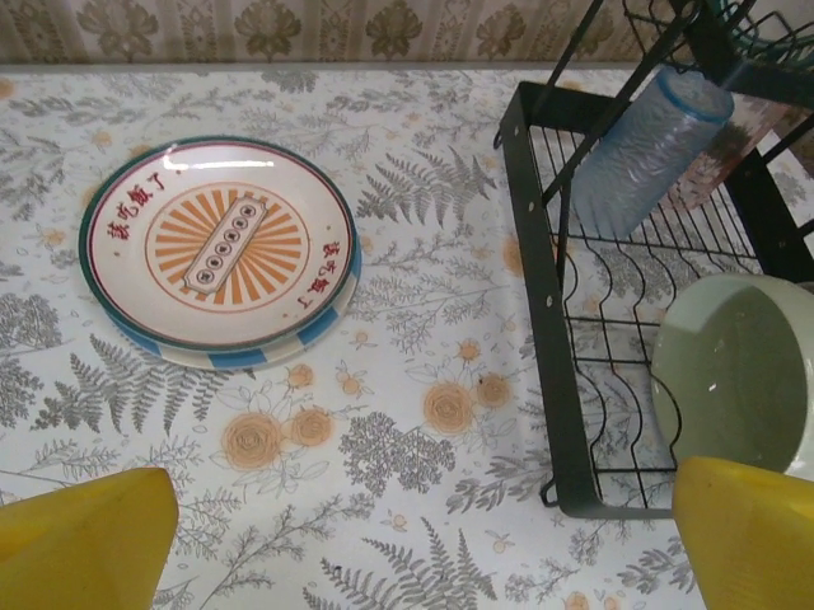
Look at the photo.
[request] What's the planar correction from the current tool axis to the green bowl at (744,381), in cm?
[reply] right 24.8 centimetres, then down 14.0 centimetres
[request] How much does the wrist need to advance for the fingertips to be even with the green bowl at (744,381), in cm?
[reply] 23.8 centimetres
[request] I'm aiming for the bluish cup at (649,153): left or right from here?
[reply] right
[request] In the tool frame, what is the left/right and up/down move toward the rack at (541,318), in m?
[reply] right 0.102 metres, then down 0.112 metres
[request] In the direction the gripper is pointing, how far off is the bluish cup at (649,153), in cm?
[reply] 35.2 centimetres
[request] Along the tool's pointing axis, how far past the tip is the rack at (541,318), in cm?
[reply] 28.6 centimetres
